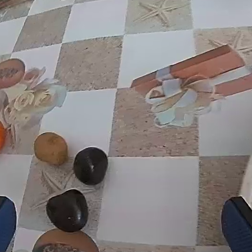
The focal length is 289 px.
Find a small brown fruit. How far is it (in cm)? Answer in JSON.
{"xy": [50, 148], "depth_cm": 21.1}
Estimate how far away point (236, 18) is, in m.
0.25
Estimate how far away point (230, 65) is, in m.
0.22
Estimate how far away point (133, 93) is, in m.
0.24
